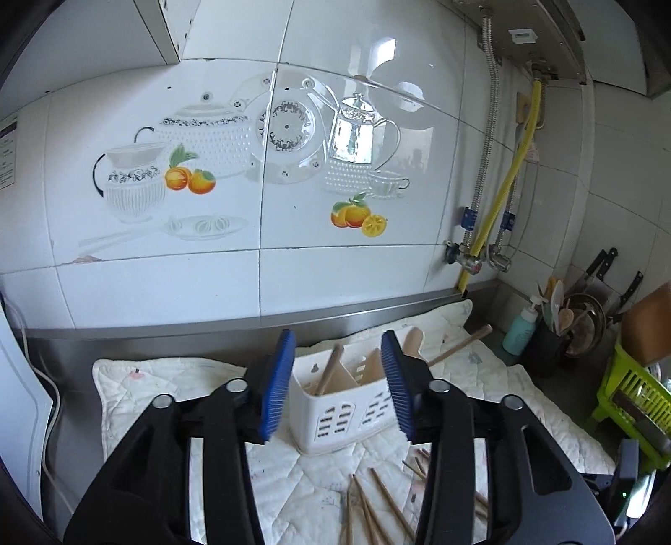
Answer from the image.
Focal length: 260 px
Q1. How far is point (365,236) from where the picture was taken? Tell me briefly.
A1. 15.9 inches, roughly.

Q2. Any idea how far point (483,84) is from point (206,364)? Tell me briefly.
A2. approx 28.5 inches

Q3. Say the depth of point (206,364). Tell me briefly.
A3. 12.9 inches from the camera.

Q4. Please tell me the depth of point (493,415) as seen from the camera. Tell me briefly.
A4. Roughly 2.3 inches from the viewpoint.

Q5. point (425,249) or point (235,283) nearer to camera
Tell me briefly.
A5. Point (235,283), I think.

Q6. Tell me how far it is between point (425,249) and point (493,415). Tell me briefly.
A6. Best guess: 17.4 inches.

